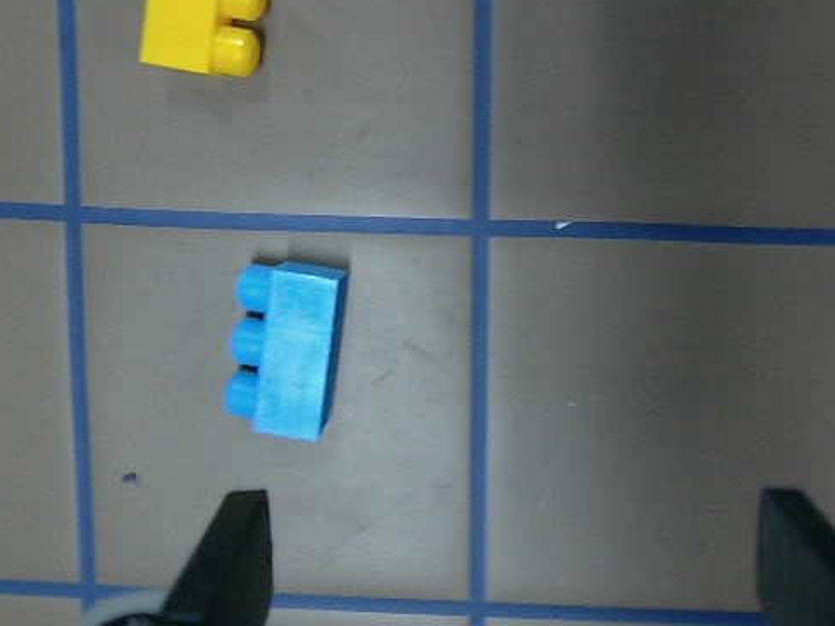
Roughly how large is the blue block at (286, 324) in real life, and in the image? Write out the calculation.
Physical size ≈ 9.8 cm
Opposite edges: (272, 433), (294, 263)
Size in the image = √((294 - 272)² + (433 - 263)²) = 171 px
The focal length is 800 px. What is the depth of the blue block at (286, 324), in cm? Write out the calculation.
Distance from the camera = focal length × physical size / size in the image = 800 × 9.8 / 171 = 45.8 cm
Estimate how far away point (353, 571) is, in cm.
49.2
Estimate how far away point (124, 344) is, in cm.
48.1
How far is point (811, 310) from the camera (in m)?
0.47
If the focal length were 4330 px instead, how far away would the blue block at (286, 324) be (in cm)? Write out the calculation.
Distance from the camera = focal length × physical size / size in the image = 4330 × 9.8 / 171 = 248.2 cm
